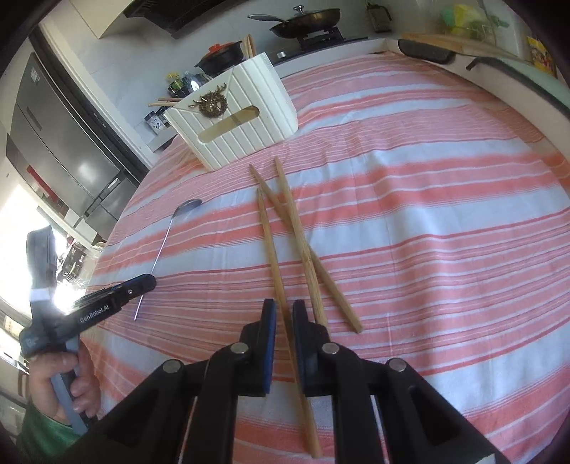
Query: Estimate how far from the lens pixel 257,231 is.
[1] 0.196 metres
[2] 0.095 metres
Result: 1
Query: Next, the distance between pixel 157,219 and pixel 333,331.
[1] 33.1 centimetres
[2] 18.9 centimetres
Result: 1
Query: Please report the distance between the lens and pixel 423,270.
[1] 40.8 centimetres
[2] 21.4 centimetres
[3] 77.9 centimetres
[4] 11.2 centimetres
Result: 4
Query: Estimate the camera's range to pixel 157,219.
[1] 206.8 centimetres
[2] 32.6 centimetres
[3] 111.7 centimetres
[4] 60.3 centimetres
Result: 2
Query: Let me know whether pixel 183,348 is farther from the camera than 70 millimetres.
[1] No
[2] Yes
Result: 2
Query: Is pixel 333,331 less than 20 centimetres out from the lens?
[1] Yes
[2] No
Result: 1
